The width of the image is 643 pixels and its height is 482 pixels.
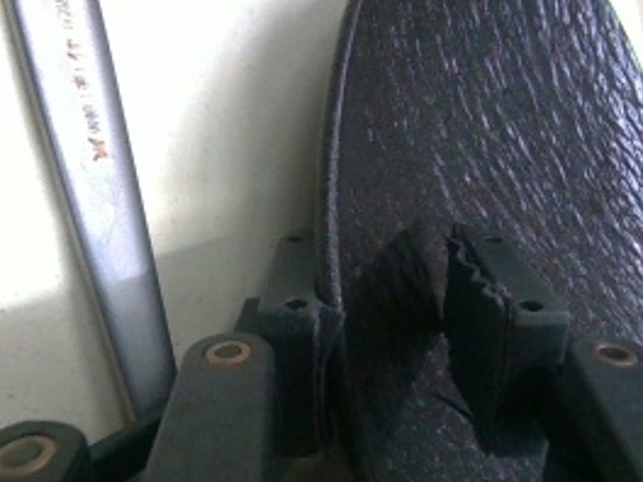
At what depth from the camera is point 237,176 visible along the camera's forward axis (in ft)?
0.334

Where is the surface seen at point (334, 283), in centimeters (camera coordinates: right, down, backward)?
(0.2, 0.6, -7.8)

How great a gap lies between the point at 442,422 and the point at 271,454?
0.055 m

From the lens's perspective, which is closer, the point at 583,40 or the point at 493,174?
the point at 493,174

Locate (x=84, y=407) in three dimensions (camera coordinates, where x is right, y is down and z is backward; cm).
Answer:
(-3.5, 2.5, -7.9)

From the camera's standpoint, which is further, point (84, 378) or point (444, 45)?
point (444, 45)

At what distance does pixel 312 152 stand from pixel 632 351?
62mm

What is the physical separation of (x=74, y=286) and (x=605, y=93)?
185mm

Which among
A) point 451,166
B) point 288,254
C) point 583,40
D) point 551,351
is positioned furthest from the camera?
point 583,40

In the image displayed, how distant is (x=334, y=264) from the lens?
7.8 cm

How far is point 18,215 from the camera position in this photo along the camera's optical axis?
0.077m

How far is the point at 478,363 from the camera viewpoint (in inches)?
3.16

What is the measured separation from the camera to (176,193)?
9.3cm

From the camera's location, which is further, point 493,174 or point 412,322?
point 493,174

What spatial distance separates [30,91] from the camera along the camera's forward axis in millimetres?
80

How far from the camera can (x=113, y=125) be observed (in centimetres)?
8.7

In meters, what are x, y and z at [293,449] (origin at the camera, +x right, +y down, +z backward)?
(-0.004, 0.030, -0.075)

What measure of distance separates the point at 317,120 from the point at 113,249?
4.5 cm

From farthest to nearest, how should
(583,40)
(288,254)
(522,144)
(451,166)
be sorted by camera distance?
(583,40)
(522,144)
(451,166)
(288,254)

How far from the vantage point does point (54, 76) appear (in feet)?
0.270

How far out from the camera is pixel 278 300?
7.5 cm

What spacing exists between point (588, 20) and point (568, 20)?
0.53 inches
